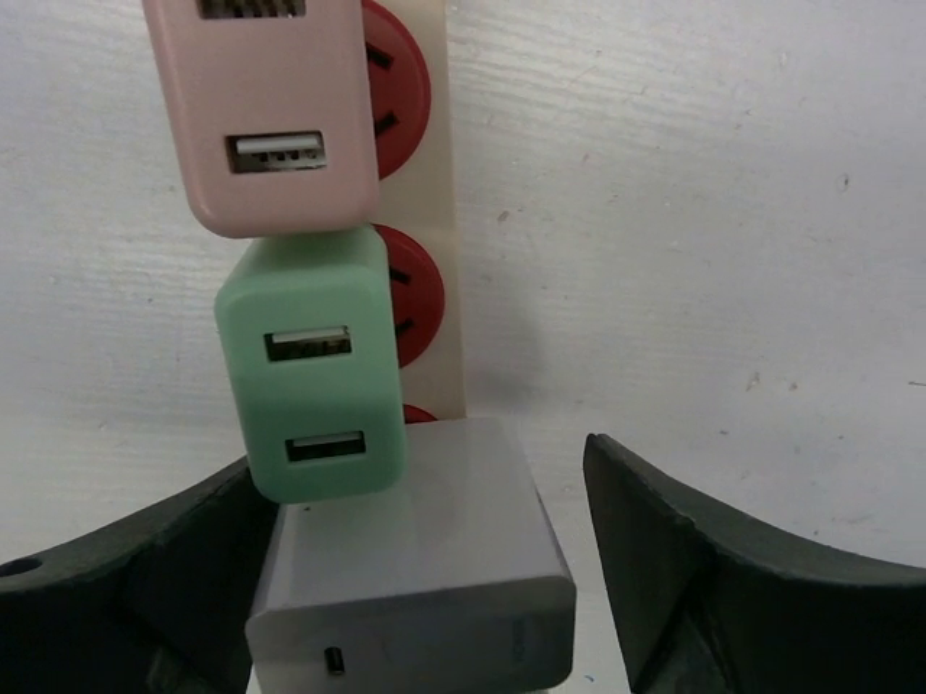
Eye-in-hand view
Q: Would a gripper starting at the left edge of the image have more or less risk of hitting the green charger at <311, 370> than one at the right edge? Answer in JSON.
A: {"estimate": "more"}
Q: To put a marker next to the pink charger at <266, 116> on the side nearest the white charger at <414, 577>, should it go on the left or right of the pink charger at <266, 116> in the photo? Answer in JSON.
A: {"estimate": "right"}
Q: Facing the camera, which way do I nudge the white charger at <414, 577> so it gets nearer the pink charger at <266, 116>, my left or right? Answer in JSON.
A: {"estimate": "right"}
